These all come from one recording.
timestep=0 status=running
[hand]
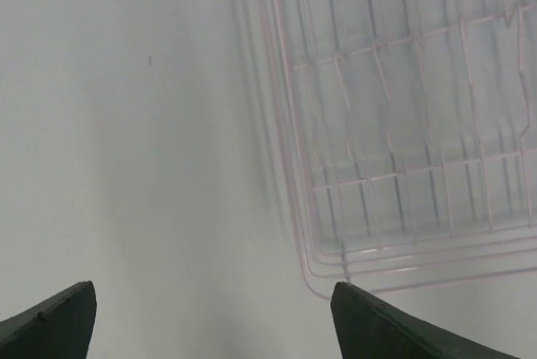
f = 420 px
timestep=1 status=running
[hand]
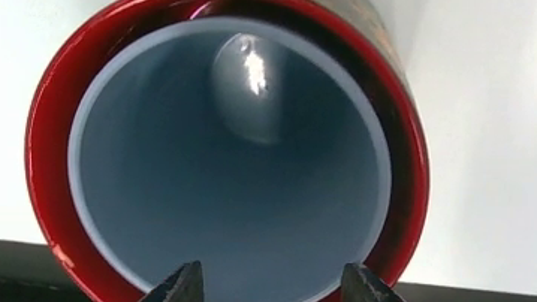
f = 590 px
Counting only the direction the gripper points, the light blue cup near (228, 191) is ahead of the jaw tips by 5.3 cm.
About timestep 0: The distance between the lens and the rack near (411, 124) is 36.7 cm.
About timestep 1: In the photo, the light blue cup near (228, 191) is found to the left of the gripper.
